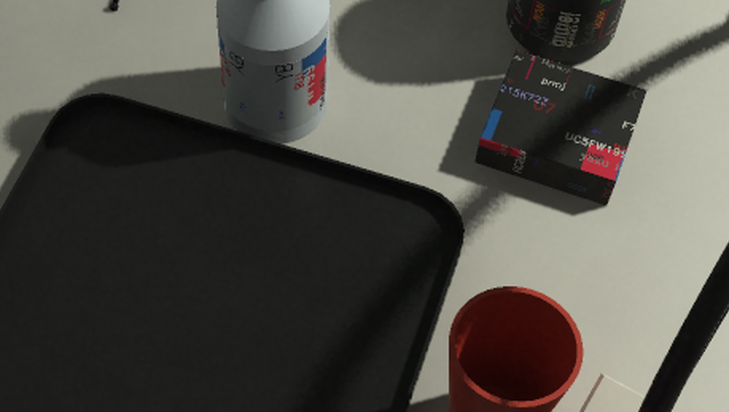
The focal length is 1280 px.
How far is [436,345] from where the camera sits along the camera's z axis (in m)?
0.77

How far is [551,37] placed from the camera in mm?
856

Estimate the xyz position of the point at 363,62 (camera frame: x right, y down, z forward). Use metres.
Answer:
(-0.001, -0.098, 0.875)

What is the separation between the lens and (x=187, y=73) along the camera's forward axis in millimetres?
864

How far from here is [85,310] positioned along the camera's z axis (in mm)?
763

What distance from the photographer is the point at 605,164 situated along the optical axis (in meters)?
0.80

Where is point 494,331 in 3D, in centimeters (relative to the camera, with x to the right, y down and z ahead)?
(7.0, 6.8, 70.1)

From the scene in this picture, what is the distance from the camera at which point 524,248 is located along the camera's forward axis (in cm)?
80.3

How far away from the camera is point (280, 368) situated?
750 mm

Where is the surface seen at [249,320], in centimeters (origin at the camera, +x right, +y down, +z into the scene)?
(-6.9, 6.9, 76.5)

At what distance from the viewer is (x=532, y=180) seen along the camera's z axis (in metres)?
0.83

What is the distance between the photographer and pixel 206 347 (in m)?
0.76
